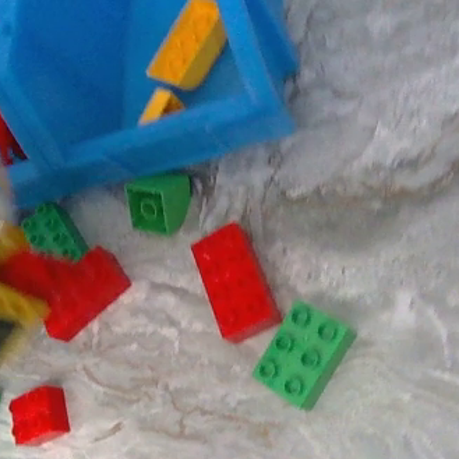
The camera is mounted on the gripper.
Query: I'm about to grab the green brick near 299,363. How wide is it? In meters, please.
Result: 0.035 meters
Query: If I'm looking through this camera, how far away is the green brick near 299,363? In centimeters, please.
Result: 27.7 centimeters
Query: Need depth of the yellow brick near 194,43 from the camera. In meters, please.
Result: 0.367 meters
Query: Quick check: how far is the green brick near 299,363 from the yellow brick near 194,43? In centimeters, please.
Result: 22.8 centimeters
